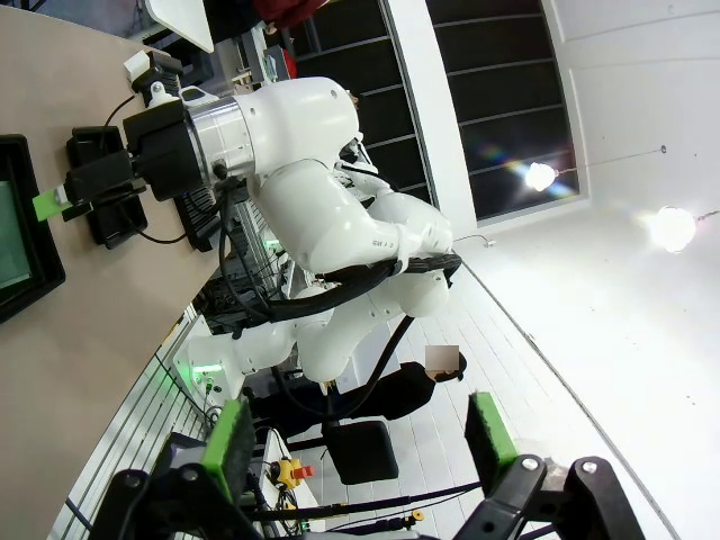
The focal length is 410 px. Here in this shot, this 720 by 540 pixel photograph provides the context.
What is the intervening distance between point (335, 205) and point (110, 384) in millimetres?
398

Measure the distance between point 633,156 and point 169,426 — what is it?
4799 mm

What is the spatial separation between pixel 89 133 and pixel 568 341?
3236 millimetres

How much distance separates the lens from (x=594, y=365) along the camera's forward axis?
8.443 feet

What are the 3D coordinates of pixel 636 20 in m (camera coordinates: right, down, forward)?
(2.762, -2.558, 2.793)

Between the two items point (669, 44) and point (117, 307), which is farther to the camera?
point (669, 44)

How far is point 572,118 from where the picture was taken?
14.853 feet

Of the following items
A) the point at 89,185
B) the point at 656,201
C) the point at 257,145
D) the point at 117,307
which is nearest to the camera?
the point at 89,185

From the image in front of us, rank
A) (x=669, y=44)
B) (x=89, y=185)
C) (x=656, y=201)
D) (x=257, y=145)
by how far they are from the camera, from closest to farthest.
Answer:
(x=89, y=185) → (x=257, y=145) → (x=669, y=44) → (x=656, y=201)

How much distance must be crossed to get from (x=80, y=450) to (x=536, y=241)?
4776 millimetres

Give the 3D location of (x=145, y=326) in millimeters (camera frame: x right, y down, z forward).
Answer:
(-358, 85, 606)

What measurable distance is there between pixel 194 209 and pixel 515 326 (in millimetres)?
3006

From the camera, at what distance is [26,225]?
362mm

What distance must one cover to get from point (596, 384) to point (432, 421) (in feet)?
3.950

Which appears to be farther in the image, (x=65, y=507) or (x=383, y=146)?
(x=383, y=146)

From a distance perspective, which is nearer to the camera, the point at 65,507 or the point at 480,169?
the point at 65,507

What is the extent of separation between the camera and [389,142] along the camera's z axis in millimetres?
4949

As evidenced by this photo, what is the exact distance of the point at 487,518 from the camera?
3.02 inches

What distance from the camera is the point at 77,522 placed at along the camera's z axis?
1.292 feet

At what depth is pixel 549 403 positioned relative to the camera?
8.091ft

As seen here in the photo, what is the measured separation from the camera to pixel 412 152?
5.017 metres

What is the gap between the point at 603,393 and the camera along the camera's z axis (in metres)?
2.328

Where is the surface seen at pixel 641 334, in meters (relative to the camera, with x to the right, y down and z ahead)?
(2.171, 0.457, 2.592)
